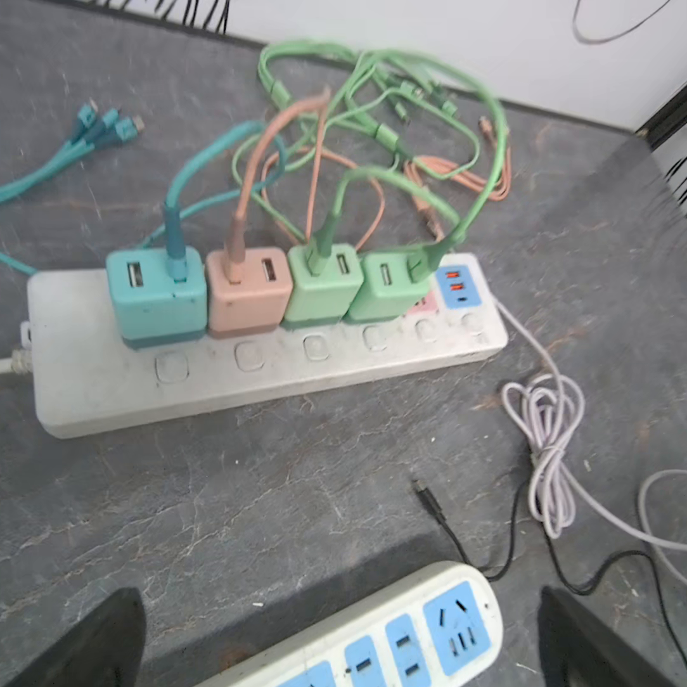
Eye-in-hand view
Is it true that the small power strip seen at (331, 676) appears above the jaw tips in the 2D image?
no
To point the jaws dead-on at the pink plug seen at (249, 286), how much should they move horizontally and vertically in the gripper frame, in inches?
1.8 left, 1.0 up
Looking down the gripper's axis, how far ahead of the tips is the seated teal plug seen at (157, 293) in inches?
4.6
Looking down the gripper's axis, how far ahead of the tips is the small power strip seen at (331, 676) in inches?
2.2
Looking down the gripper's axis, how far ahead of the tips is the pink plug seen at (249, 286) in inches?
5.4
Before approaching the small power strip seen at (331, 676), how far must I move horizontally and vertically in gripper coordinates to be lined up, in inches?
0.2 left, 5.1 down
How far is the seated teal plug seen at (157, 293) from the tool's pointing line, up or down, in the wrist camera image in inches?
1.1 up
